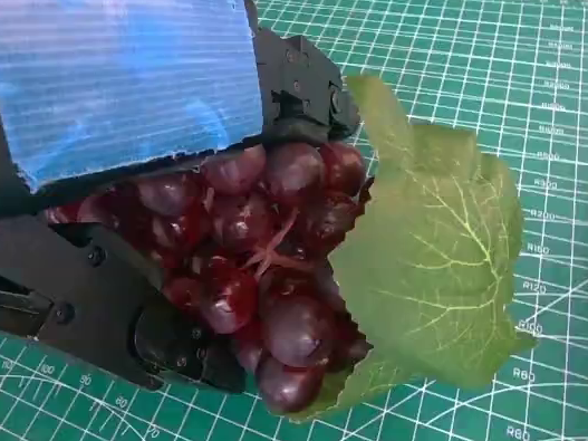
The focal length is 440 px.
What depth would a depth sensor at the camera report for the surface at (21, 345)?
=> 5.9 inches.
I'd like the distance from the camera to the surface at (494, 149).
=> About 7.3 inches from the camera.
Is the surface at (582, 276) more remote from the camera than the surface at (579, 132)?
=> No.
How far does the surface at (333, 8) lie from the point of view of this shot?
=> Its depth is about 10.3 inches.
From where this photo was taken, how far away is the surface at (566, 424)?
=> I'd estimate 4.9 inches.
